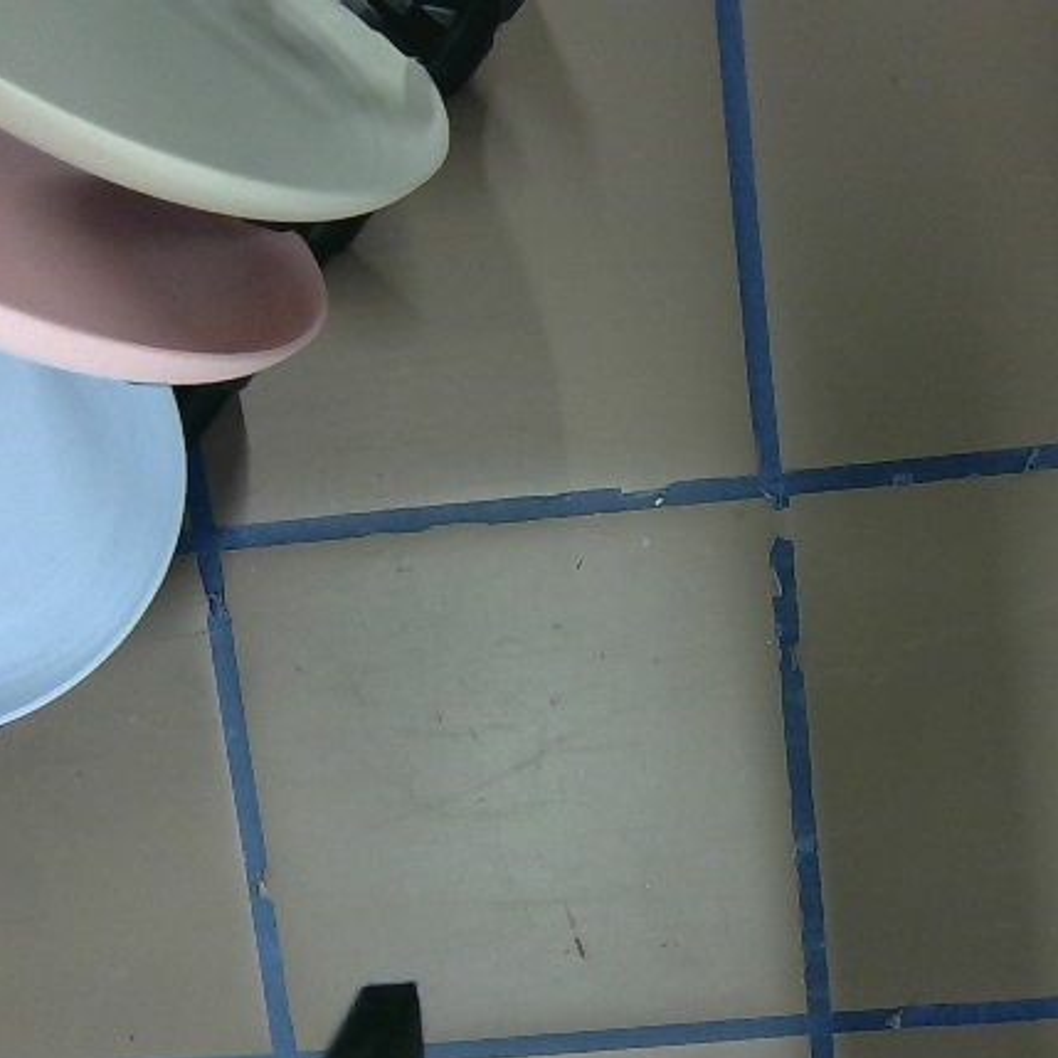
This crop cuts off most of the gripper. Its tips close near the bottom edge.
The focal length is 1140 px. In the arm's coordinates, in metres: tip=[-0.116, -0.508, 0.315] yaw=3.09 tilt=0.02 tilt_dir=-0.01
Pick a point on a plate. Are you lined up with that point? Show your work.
Plate: at (28, 479)
Where the gripper would land: (725, 643)
Error right in the image ≈ -0.285 m
Error up in the image ≈ 0.076 m
Image right, in the arm's axes = (cos(yaw), sin(yaw)) = (cos(3.09), sin(3.09)) = (-0.999, 0.052)
Image up, in the arm's axes = (-sin(yaw), cos(yaw)) = (-0.052, -0.999)
Move = error right · image right + error up · image up = -0.285 · (-0.999, 0.052) + 0.076 · (-0.052, -0.999) = (0.281, -0.091) m
New position = tip + move = (-0.116, -0.508) + (0.281, -0.091) = (0.165, -0.599) m
Length of the move = √(0.281² + (-0.091)²) = 0.295 m
Lined up (within 0.02 m)? 0.295 ≥ 0.02, so no
